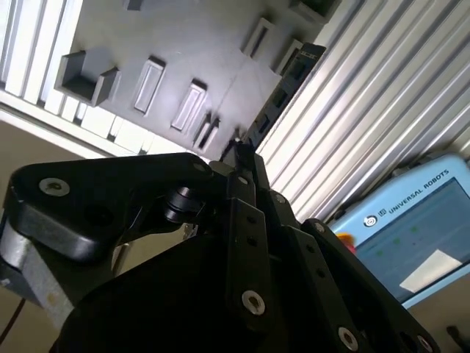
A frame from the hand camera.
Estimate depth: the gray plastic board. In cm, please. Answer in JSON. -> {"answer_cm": 28.3}
